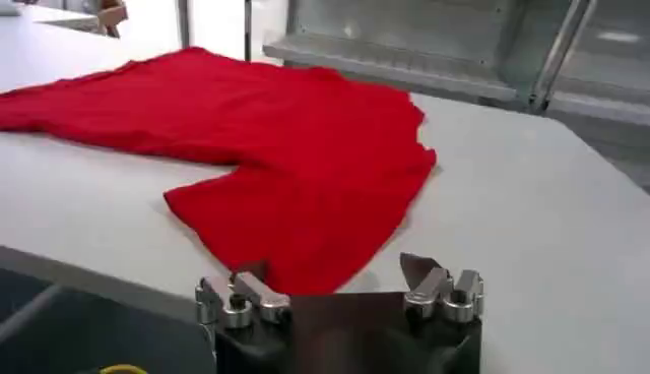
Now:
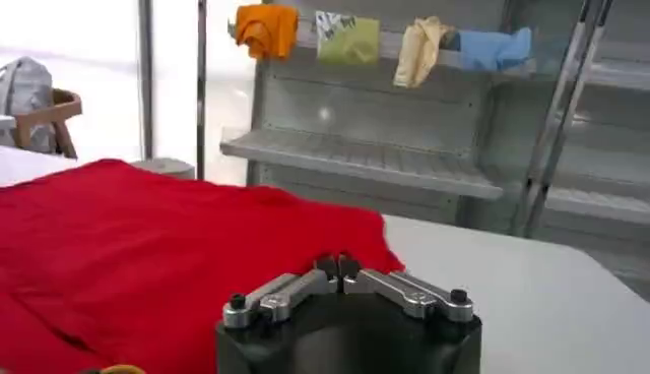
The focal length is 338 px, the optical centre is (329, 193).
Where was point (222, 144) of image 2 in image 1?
[265, 46]
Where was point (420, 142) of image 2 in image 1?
[446, 49]
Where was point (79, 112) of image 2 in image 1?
[125, 16]
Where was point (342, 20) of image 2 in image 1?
out of view
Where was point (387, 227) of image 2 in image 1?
[411, 98]
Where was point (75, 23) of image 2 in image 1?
out of view
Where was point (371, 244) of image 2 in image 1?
[399, 105]
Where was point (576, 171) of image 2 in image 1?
[592, 79]
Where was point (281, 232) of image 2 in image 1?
[336, 95]
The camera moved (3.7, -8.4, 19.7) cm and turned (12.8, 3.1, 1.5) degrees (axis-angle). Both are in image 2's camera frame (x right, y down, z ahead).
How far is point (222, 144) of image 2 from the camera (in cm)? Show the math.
Match in image 1: (265, 46)
Lens distortion: small
Corrected for the turn = (265, 46) rotated by (-12.8, -3.1, -1.5) degrees = (248, 130)
Disparity in x = 248 - 222 = 26 px
Pixels from centre = 248 - 329 = -81 px
Depth = (focal length * move right - pixels from centre * move ahead) / disparity = (338 * 3.7 - (-81) * 19.7) / 26 = (1250.6 - (-1595.7)) / 26 = 2846.3 / 26 = 109.5 cm
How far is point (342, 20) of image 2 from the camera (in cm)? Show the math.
Match in image 1: out of view, so can't triangulate
Depth: about 94.7 cm
